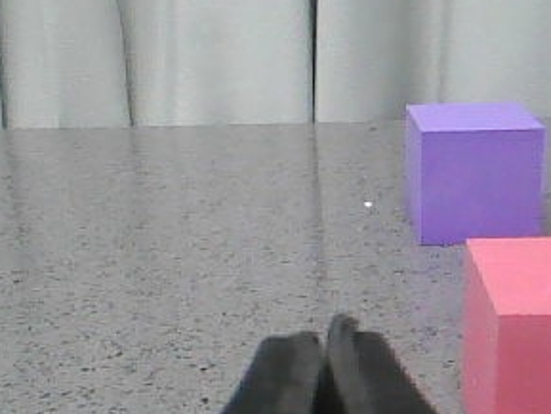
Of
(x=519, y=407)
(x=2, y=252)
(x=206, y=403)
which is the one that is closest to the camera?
(x=519, y=407)

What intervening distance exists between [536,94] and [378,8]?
0.460 feet

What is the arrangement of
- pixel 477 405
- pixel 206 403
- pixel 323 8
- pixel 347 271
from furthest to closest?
pixel 323 8 > pixel 347 271 > pixel 206 403 > pixel 477 405

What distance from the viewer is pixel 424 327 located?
38.5 centimetres

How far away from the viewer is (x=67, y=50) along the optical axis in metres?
0.719

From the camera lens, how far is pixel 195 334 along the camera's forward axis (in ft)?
1.274

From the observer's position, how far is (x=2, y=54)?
0.735 m

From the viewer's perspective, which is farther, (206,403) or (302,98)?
(302,98)

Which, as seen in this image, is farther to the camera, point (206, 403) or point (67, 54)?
point (67, 54)

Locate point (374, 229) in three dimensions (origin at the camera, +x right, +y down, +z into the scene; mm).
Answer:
(53, 12, 497)

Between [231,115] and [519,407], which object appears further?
[231,115]

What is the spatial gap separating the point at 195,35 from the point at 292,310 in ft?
1.200

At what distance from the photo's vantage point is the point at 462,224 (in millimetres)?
466

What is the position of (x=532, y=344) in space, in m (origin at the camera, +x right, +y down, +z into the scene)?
(0.072, 0.038, 0.258)

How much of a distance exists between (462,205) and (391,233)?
1.75 inches

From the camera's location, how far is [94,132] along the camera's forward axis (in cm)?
72.9

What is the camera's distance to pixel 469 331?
307 mm

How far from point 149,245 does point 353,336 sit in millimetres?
379

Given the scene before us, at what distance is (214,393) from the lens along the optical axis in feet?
1.119

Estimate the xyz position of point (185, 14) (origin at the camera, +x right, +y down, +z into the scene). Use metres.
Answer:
(-0.068, -0.147, 0.713)

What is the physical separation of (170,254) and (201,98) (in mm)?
282

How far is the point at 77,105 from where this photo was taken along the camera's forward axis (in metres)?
0.736

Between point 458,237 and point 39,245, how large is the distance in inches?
8.56
